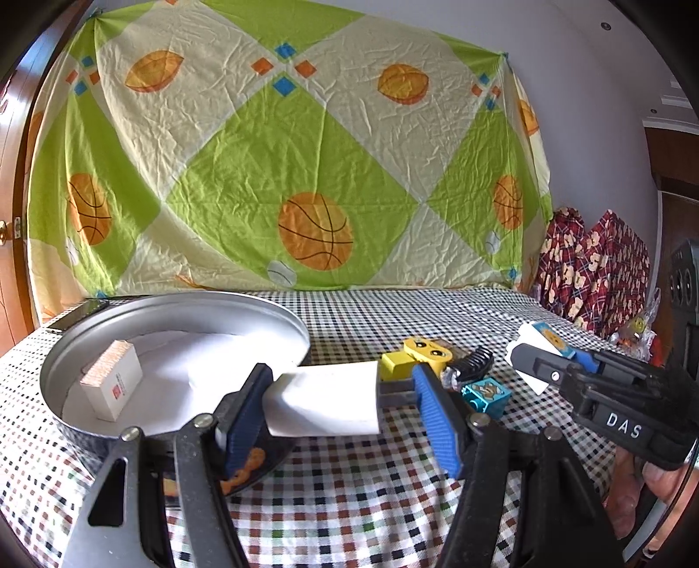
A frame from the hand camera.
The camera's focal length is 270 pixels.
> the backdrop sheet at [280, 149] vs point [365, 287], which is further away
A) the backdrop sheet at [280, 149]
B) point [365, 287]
B
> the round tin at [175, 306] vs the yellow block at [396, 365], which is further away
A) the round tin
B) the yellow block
A
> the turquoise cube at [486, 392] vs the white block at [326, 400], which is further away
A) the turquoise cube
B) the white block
A
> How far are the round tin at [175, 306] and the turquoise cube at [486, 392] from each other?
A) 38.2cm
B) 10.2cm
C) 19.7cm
A
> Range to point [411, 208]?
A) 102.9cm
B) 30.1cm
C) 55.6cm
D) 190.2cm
C
